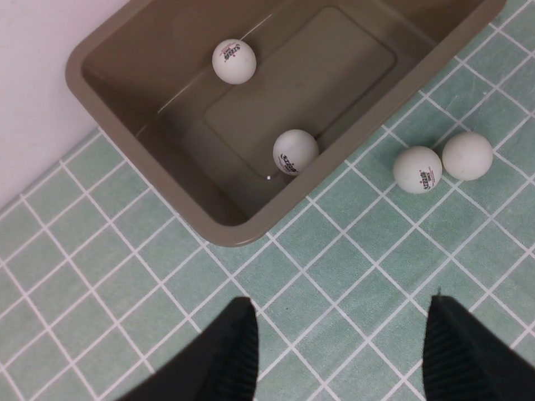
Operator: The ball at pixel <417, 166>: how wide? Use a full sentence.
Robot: The width of the ball at pixel <417, 166> is 4.0 cm.
